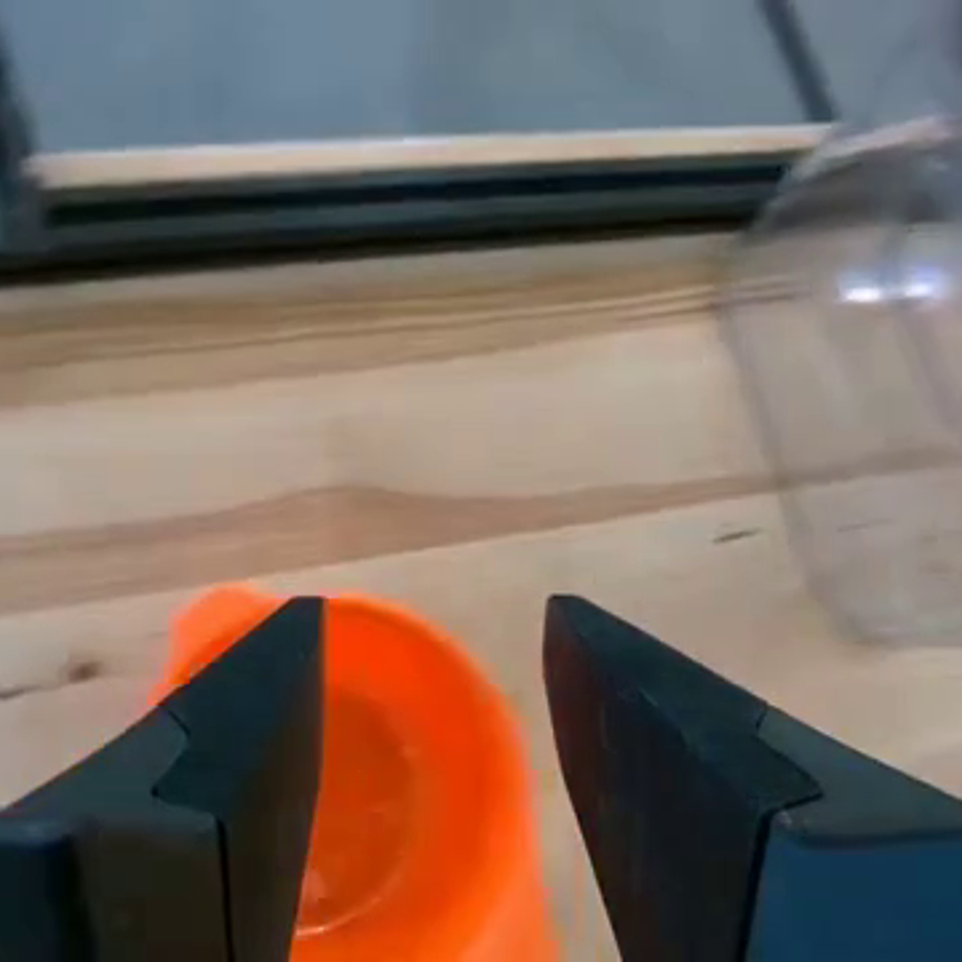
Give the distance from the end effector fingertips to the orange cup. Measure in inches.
5.5 inches.

